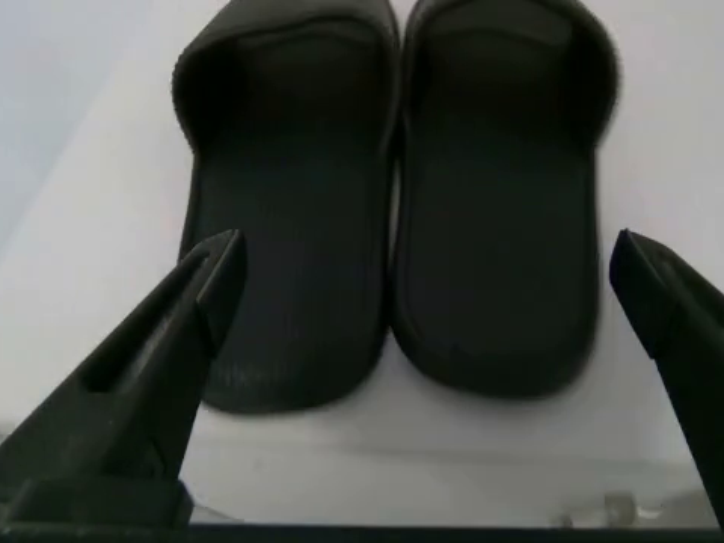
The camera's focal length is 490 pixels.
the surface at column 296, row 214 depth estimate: 17.7 cm
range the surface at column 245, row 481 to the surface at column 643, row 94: 24.7 cm
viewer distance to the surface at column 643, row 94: 23.5 cm
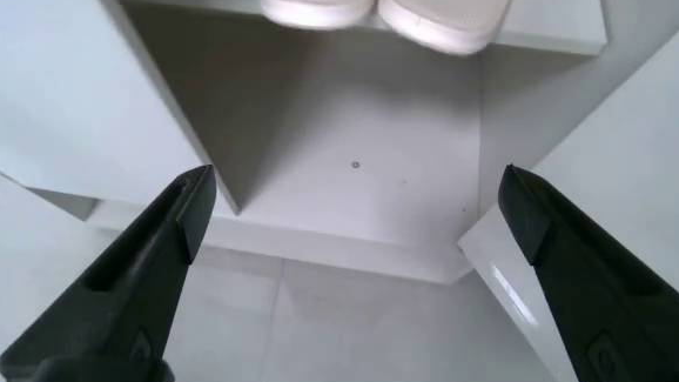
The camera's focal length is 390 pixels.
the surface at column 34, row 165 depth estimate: 36.2 cm
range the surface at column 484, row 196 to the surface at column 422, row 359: 23.7 cm
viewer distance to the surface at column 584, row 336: 8.5 cm
